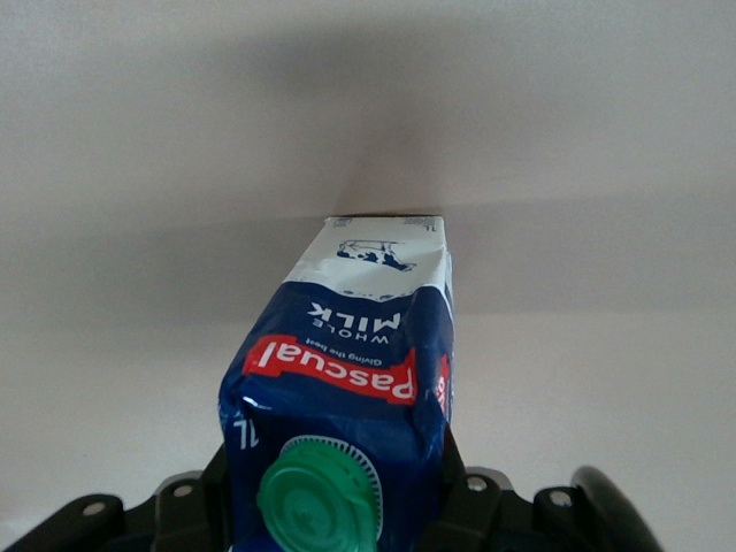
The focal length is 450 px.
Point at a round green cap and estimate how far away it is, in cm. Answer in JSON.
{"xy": [317, 506], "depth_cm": 10.5}
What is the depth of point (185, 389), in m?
0.388
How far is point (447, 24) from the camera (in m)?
0.220
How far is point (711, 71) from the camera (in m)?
0.216
